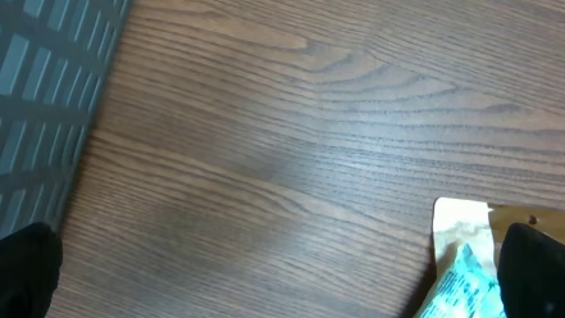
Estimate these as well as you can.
the teal packet fingertip range:
26.8 cm
